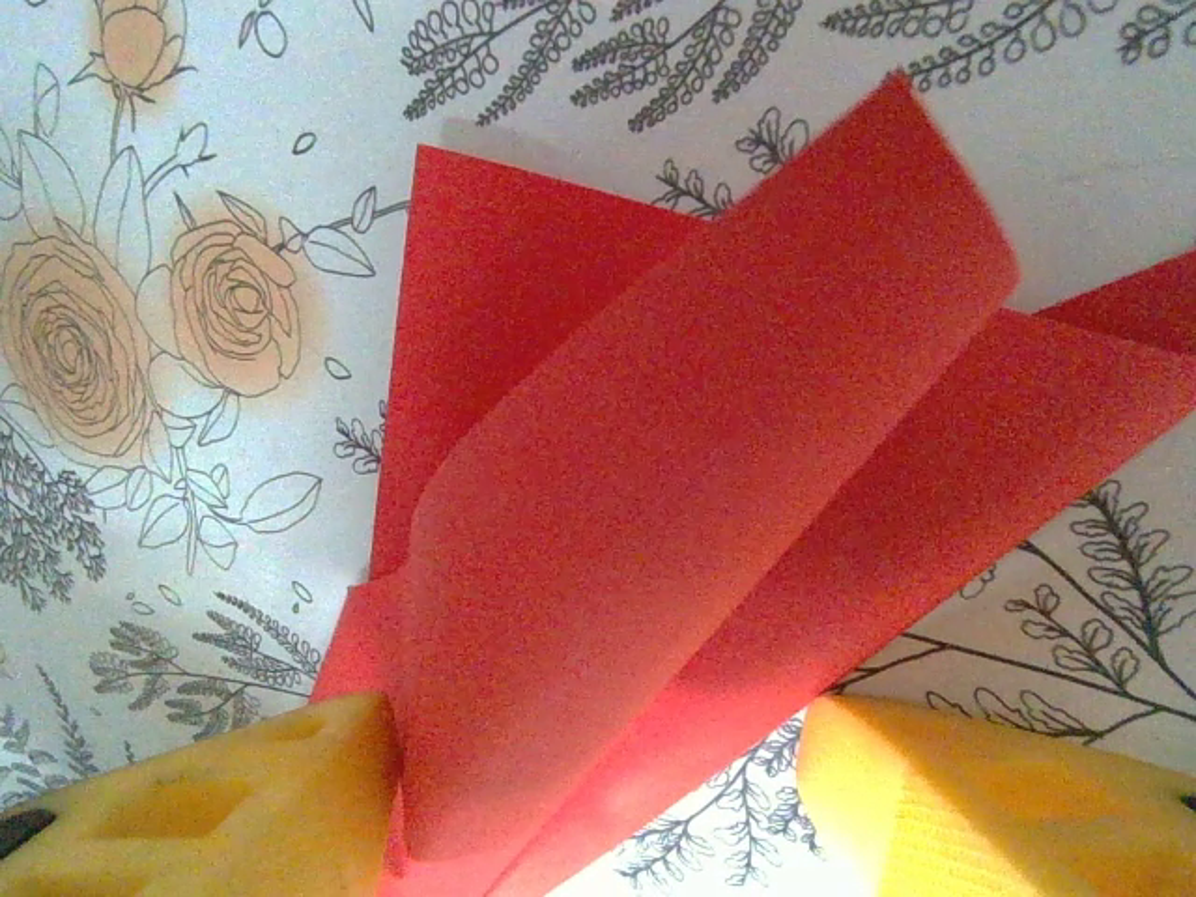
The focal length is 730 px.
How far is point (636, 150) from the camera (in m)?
0.079
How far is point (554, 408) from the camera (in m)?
0.077
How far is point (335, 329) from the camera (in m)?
0.102
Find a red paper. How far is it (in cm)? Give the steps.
Pixel: (621, 559)
Opposite edges: (430, 149), (832, 682)
Size in the image = sqrt((832 - 430)^2 + (682 - 149)^2) = 668 px
Real size: about 7.8 cm
Depth = focal length * real size / size in the image = 730 * 7.8 / 668 = 8.5 cm
